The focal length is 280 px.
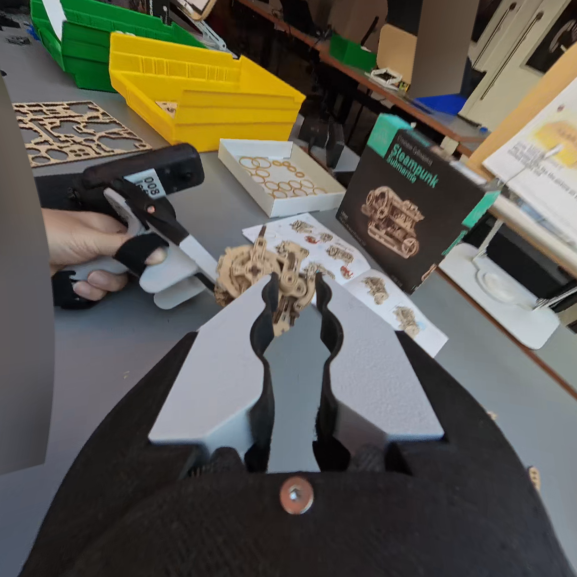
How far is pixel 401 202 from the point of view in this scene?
39.4cm

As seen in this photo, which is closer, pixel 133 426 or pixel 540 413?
pixel 133 426

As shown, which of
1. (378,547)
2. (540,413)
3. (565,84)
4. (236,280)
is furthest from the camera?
(565,84)

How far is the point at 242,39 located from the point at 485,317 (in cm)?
392.1

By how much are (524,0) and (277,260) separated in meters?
5.136

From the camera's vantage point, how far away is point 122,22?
0.700 meters

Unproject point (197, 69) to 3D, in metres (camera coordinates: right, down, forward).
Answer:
(-0.189, -0.455, 0.618)

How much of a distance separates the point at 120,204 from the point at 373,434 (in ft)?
0.920

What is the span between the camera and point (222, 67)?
0.651 metres

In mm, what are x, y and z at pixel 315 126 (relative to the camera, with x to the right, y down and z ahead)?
(71, -411, 733)

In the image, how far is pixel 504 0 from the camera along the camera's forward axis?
330.9cm

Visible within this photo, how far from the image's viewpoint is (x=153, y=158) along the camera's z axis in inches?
11.67

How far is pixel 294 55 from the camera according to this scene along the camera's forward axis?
2.248m

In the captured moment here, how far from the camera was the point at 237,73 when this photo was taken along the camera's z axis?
26.88 inches

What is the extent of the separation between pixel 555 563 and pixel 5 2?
1.168m

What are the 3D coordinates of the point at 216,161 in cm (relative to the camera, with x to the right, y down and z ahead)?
(-13.0, -22.9, 52.9)

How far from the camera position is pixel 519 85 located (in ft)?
11.282

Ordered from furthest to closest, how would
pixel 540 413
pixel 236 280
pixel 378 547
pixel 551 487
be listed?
pixel 540 413
pixel 551 487
pixel 236 280
pixel 378 547

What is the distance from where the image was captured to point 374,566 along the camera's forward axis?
40mm

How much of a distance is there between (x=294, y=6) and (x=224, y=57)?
203.3cm

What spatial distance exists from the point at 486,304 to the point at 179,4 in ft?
4.309

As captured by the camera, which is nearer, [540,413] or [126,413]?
[126,413]
